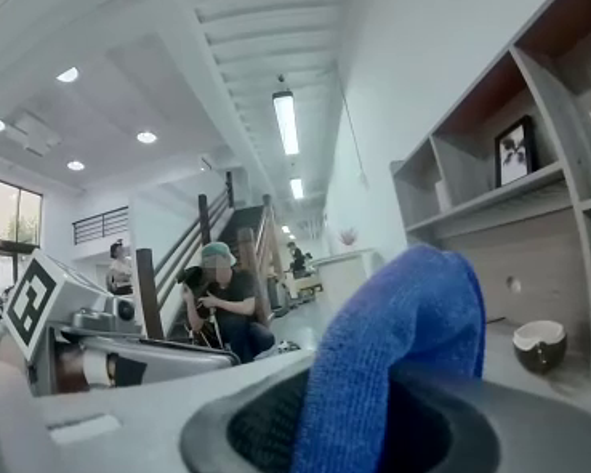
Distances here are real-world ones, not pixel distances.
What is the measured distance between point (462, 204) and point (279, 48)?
87.61 inches

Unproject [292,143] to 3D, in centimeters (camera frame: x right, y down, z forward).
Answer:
(-6.6, -118.1, 299.0)

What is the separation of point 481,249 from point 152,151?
4.39 meters

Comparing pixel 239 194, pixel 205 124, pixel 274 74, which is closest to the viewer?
pixel 274 74

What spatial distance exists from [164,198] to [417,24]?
394.7 centimetres

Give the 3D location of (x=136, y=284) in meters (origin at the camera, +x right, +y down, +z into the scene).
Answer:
(-1.961, 0.580, 2.808)

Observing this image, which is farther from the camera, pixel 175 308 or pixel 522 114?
pixel 175 308

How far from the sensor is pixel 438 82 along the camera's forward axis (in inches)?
24.95

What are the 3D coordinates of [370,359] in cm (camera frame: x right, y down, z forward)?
(2.3, 4.0, 7.0)

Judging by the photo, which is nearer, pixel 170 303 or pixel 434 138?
pixel 434 138

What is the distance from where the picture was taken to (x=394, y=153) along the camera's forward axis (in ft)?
3.82

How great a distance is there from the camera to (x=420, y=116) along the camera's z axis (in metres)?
0.81

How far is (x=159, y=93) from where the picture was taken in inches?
98.28

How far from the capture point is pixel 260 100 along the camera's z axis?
2563mm

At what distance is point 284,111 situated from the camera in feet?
7.58

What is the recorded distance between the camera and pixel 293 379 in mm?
78

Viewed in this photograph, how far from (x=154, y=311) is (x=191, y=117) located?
8.207 feet

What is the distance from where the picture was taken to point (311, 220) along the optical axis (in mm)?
4522

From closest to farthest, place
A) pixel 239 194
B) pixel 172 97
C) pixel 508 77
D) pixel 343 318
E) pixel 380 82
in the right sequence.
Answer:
pixel 343 318, pixel 508 77, pixel 380 82, pixel 172 97, pixel 239 194

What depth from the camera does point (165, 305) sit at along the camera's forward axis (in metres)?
3.19

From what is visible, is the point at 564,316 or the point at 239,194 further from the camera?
the point at 239,194

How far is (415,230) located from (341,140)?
197.7 cm

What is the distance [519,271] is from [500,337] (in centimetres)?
17.4
